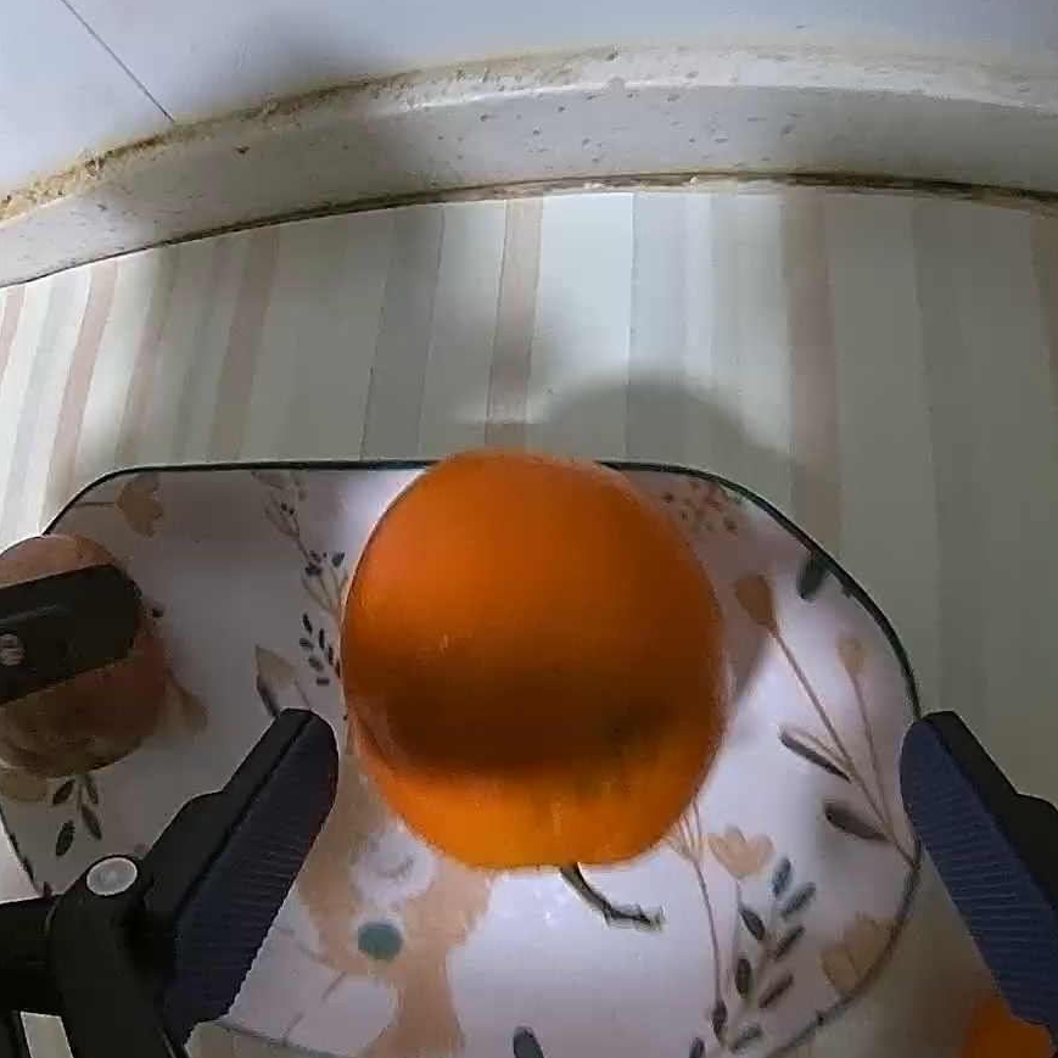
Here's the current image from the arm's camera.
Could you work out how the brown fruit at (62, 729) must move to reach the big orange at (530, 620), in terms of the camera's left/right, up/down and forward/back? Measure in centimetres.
12.6 cm right / 3.8 cm up / 3.2 cm back
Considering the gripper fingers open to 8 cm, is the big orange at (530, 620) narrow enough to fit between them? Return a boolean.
true
